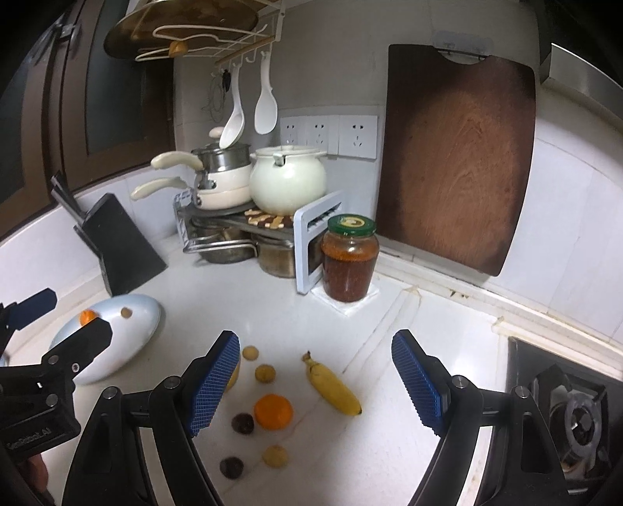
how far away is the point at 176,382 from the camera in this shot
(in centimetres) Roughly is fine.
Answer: 7 centimetres
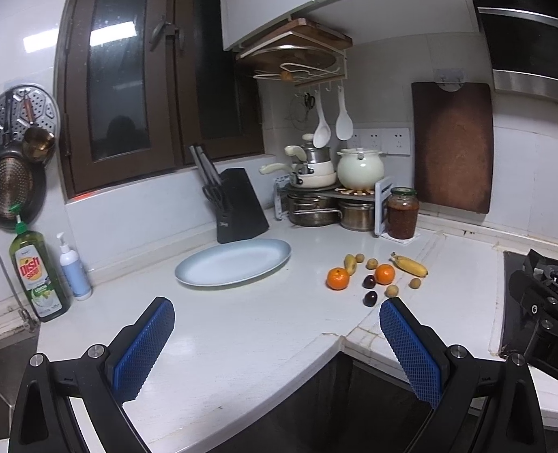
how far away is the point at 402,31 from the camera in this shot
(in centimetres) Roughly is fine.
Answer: 54 centimetres
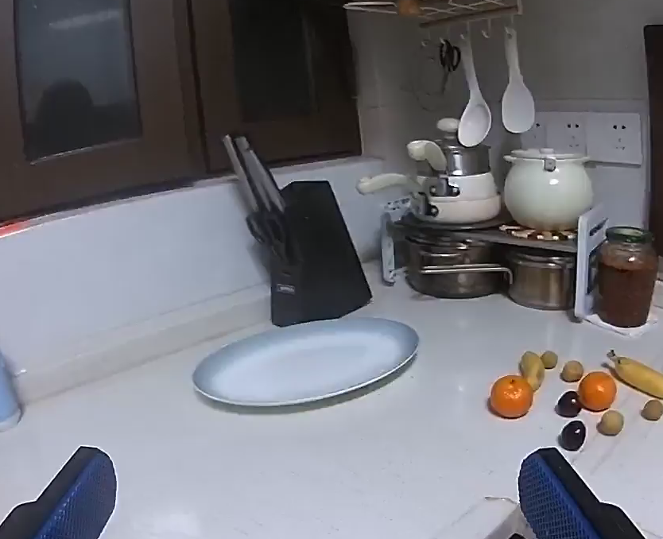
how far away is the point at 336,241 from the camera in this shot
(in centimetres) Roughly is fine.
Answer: 80 centimetres
